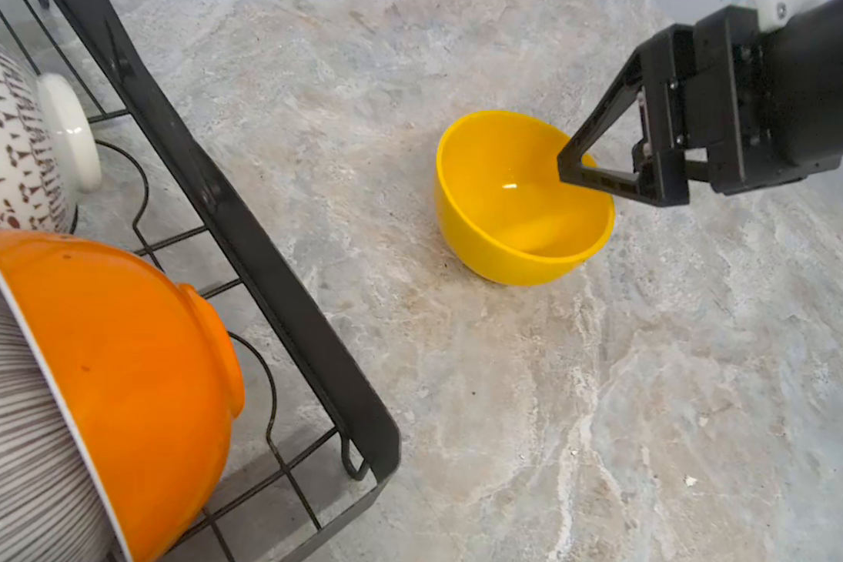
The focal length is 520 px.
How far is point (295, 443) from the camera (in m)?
0.249
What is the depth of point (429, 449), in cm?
26.4
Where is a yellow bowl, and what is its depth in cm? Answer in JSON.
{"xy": [523, 226], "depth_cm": 34.5}
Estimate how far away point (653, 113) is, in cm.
24.1
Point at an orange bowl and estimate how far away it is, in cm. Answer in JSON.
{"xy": [128, 338], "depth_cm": 14.4}
